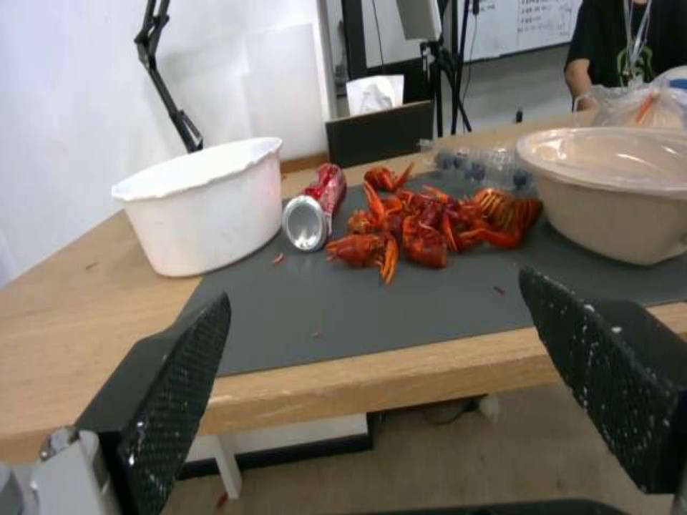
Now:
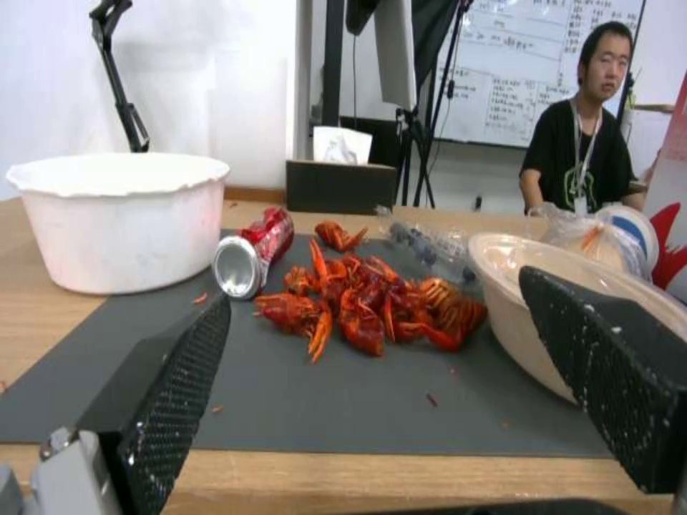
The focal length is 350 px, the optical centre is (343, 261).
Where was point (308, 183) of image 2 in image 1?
[349, 138]
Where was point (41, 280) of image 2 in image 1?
[149, 275]
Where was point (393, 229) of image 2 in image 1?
[438, 158]
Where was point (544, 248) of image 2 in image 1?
[595, 131]
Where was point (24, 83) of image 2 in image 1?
[91, 120]
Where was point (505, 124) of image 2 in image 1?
[540, 24]
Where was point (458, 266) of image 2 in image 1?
[508, 174]
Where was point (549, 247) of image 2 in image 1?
[601, 128]
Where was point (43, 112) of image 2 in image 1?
[109, 141]
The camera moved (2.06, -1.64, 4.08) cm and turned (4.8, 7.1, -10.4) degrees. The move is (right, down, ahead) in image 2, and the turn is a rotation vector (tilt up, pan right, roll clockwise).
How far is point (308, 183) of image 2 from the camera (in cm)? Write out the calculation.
In image 1: (349, 138)
Lens distortion: small, but non-square pixels can throw off triangulation
Depth by eye ≈ 71.2 cm
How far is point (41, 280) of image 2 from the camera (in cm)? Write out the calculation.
In image 1: (149, 275)
Lens distortion: small
Without the rotation = (149, 275) rotated by (-4.8, -7.1, 10.4) degrees = (85, 264)
Parallax in x = 85 - 41 = 44 px
Pixels from centre = 85 - 343 = -258 px
Depth = (focal length · move right - pixels from centre · move ahead) / parallax = (350 · 2.06 - (-258) · 4.08) / 44 = (721 - (-1052.64)) / 44 = 1773.64 / 44 = 40.3 cm
